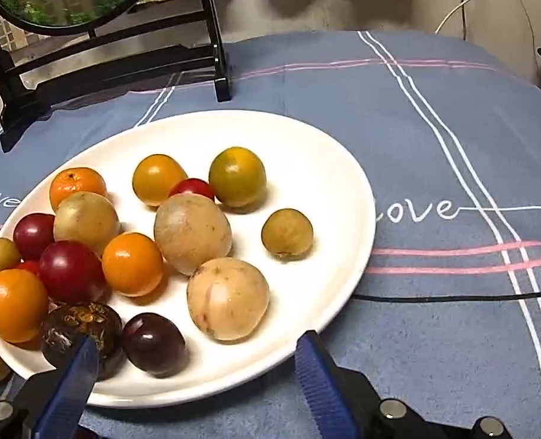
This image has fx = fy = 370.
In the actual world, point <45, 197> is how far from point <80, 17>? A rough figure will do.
Roughly 317 mm
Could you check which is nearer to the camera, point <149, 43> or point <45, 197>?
Point <45, 197>
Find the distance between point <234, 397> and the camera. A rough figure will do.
Roughly 150 mm
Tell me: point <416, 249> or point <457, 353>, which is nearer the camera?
Point <457, 353>
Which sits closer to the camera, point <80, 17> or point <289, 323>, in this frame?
Point <289, 323>
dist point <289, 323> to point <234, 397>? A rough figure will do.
Roughly 43 mm
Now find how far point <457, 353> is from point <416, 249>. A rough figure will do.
Roughly 69 mm
